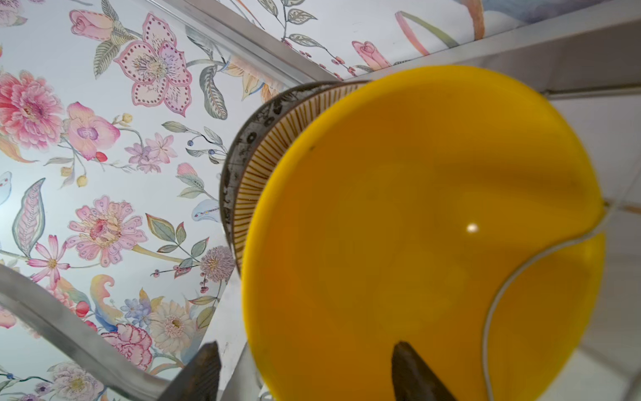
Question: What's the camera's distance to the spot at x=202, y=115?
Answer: about 23.4 inches

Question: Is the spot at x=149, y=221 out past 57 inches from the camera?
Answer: no

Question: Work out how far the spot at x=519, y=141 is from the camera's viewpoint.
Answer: about 3.3 inches

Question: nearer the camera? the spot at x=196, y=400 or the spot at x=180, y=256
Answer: the spot at x=196, y=400

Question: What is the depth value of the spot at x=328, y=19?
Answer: about 13.9 inches

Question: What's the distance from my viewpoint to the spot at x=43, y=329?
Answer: about 6.7 inches

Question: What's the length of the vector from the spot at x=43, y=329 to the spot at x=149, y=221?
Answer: about 19.4 inches

